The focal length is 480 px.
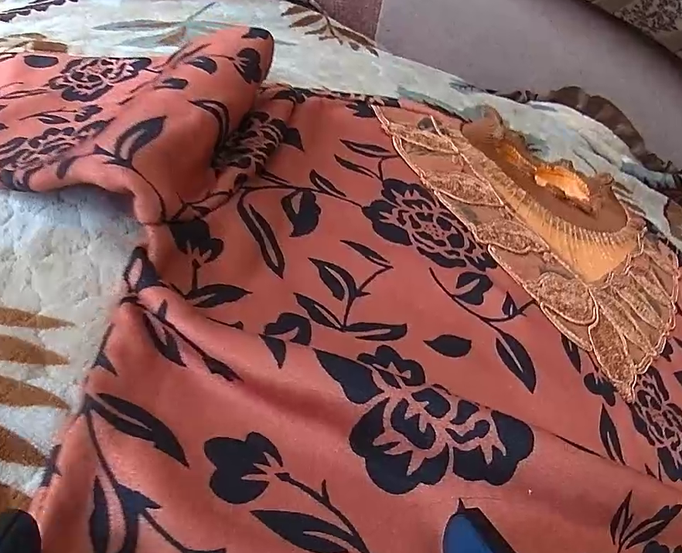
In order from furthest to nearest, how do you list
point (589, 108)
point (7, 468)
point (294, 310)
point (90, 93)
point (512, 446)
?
point (589, 108) → point (90, 93) → point (294, 310) → point (512, 446) → point (7, 468)

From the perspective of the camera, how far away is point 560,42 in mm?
501

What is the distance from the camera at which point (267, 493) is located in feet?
0.405

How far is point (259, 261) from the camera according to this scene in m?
0.196

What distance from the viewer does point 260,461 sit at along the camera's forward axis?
0.131m

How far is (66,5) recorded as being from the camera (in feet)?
1.291

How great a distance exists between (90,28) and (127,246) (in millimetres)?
320

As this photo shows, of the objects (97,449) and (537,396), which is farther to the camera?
(537,396)

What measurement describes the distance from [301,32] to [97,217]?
36.6cm

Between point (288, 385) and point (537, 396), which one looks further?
point (537, 396)

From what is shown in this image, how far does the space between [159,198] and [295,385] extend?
8.0cm

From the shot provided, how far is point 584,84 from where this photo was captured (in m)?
0.516

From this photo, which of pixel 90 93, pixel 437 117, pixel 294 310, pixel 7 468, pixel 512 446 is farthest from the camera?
pixel 437 117

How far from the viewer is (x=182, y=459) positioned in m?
0.121

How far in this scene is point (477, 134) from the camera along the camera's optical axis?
343mm

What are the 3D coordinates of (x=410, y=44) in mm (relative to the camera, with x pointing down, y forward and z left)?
(-281, 523, -95)

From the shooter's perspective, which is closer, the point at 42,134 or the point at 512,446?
the point at 512,446

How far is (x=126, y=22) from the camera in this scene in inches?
15.07

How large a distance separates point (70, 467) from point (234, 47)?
227 mm

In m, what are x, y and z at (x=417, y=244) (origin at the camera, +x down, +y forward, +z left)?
(-0.017, 0.239, -0.039)

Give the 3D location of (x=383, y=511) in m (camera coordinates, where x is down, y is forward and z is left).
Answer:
(0.071, 0.133, -0.016)

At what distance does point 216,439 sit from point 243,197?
4.54 inches

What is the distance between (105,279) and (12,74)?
9.14 inches
